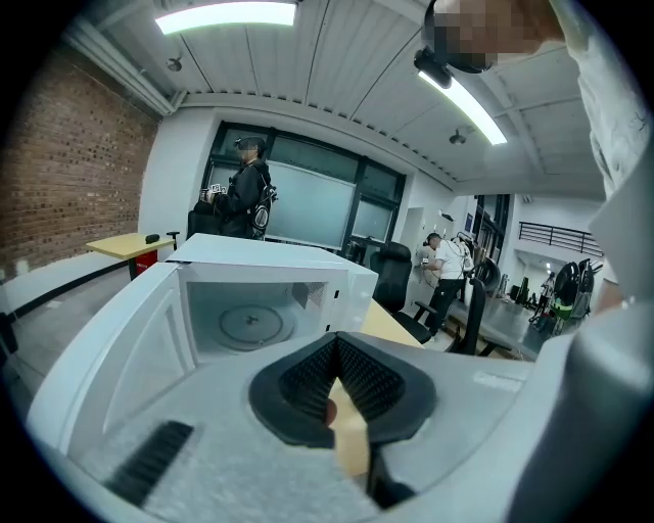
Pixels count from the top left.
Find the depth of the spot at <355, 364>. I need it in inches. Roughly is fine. About 3 in
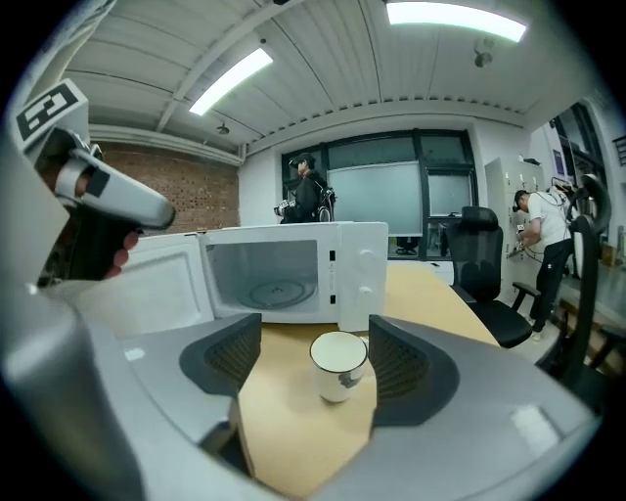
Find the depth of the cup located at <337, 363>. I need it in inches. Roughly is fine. About 6 in
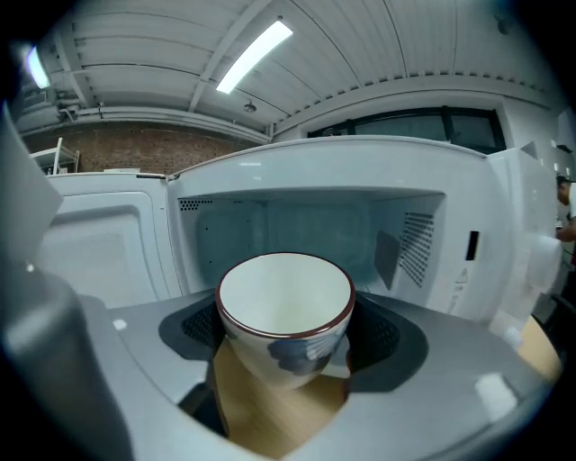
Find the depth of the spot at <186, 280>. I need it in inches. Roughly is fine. About 7 in
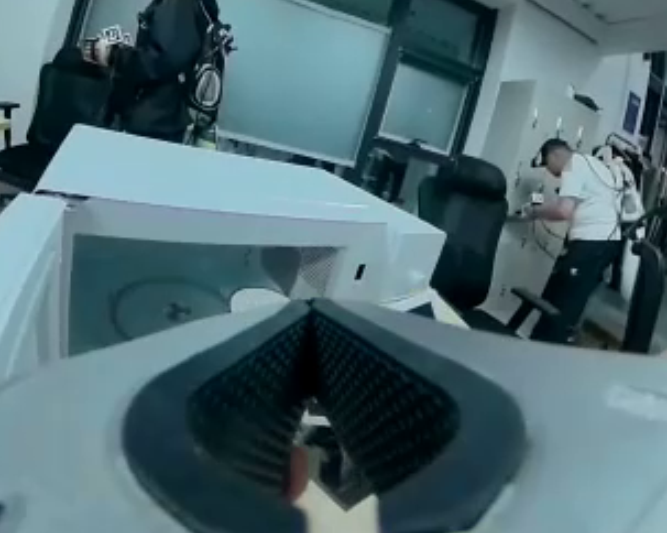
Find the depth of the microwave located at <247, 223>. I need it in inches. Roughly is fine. About 11 in
